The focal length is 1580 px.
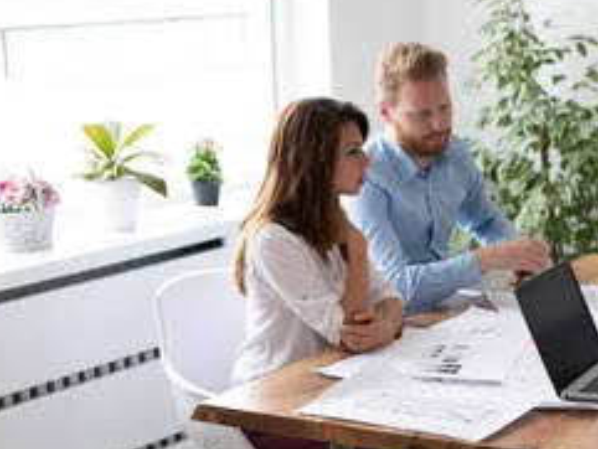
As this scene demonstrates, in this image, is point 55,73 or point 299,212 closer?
point 299,212

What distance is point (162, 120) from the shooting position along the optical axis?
17.2 feet

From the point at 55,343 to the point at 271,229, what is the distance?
88 cm

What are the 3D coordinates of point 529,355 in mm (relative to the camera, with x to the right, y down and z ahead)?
(503, 286, 3427)

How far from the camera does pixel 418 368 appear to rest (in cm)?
338

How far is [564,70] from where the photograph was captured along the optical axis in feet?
19.2

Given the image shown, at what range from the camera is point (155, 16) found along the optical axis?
206 inches

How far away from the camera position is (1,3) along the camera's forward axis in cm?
465

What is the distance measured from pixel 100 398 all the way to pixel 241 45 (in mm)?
1652

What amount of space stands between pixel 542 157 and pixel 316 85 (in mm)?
850

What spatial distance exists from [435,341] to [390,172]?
66 centimetres

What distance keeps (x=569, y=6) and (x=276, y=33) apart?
42.9 inches

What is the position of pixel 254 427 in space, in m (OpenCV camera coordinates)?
(-0.09, 0.41, 3.17)

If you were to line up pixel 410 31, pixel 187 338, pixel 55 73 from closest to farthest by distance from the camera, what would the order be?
pixel 187 338
pixel 55 73
pixel 410 31

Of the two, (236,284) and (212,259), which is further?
(212,259)

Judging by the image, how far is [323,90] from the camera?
566 cm

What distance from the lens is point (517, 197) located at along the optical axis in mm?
5696

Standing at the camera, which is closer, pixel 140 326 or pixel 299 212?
pixel 299 212

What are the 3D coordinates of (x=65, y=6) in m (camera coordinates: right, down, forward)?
(-0.70, -0.66, 4.87)

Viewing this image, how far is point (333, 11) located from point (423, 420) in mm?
2863

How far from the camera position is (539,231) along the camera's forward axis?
552cm

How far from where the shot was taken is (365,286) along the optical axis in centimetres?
374

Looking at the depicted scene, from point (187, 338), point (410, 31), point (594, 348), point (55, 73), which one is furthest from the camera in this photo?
point (410, 31)
